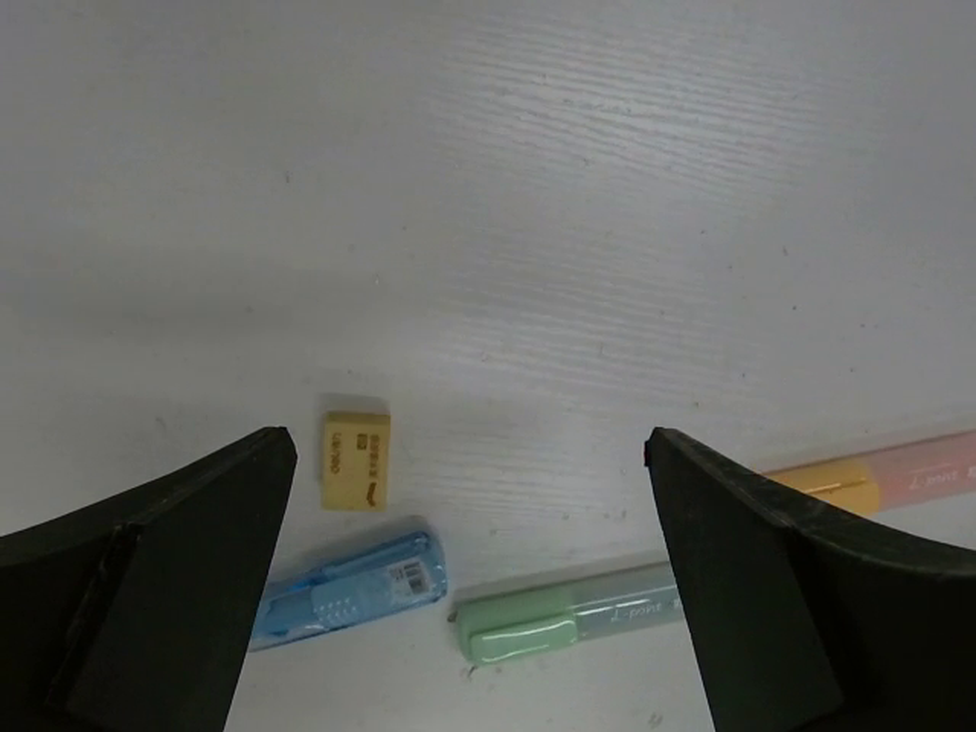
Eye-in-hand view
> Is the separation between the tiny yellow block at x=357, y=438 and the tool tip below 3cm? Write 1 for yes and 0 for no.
0
